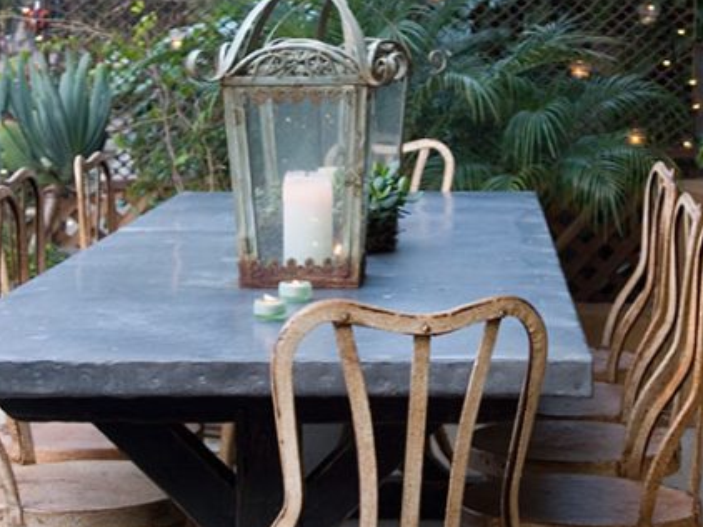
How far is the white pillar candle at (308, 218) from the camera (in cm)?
303.7
